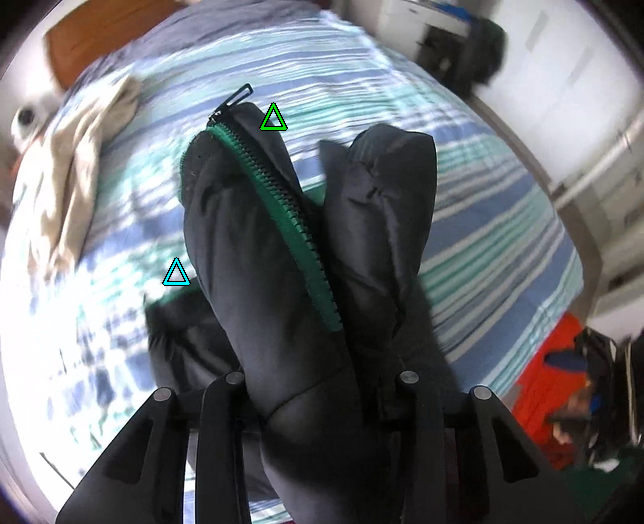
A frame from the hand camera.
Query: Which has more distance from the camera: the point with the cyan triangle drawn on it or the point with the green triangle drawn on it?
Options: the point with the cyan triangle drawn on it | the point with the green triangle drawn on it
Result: the point with the green triangle drawn on it
